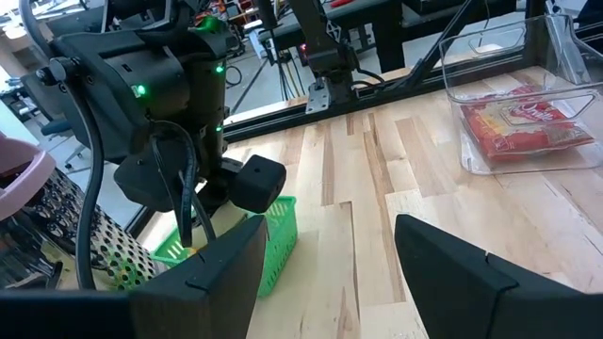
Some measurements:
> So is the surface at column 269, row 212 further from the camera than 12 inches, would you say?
Yes
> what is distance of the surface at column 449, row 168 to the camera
The depth is 16.0 inches.
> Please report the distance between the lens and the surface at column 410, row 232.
The depth is 3.7 inches.
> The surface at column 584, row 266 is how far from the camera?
Estimated at 10.0 inches.
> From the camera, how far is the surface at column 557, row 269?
It's about 10.2 inches away.
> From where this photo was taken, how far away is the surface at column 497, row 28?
Around 21.7 inches.
